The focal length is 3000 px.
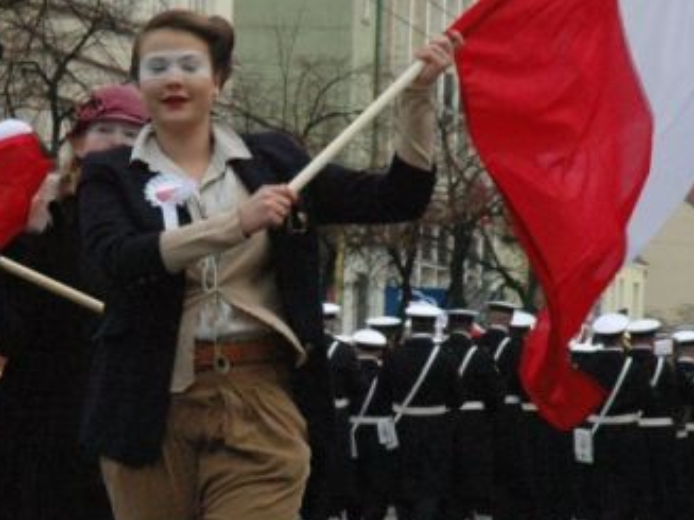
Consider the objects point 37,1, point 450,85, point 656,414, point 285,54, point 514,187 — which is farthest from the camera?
point 450,85

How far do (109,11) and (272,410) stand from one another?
2727 centimetres

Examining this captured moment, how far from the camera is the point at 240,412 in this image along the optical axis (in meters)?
6.59

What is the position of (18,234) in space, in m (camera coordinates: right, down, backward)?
(-0.91, -0.07, -8.24)

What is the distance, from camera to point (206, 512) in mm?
6577

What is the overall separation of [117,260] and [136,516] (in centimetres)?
58

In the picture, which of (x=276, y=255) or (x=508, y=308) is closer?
(x=276, y=255)

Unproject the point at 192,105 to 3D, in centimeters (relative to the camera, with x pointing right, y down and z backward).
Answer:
(-35, -35, -681)

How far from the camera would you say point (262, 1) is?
69.3 metres

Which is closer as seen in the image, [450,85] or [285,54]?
[285,54]

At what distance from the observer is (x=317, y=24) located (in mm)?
67952

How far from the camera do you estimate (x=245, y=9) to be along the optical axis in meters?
69.5

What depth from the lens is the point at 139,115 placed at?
309 inches

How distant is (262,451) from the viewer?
6.56 meters

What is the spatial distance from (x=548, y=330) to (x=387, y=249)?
42620 mm

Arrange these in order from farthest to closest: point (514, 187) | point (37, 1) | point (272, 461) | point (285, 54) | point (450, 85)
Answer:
1. point (450, 85)
2. point (285, 54)
3. point (37, 1)
4. point (514, 187)
5. point (272, 461)

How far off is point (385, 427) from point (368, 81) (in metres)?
39.6

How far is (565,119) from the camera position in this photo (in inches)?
312

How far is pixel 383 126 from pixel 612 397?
2556 cm

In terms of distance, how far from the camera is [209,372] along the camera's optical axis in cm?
664

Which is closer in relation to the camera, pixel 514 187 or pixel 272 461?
pixel 272 461

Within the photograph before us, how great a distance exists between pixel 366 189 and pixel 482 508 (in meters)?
18.1

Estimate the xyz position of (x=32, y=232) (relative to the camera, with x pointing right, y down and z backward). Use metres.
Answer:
(-0.86, -0.08, -8.14)
